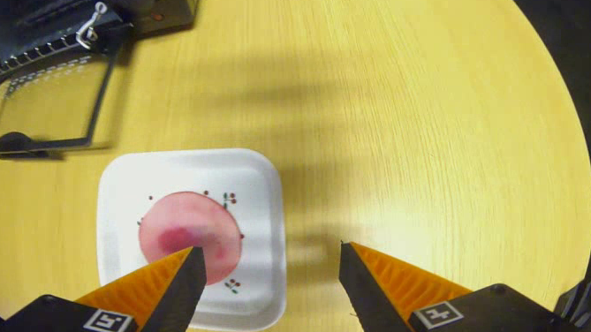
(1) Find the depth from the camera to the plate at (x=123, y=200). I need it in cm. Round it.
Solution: 23cm
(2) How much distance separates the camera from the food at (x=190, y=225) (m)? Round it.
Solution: 0.22m
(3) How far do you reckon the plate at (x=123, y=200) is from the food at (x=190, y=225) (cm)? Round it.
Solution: 7cm
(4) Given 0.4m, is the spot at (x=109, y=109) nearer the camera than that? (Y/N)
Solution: Y
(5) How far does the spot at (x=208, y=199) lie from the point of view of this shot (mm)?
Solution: 221mm
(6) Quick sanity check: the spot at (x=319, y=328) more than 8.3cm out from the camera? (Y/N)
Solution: Y
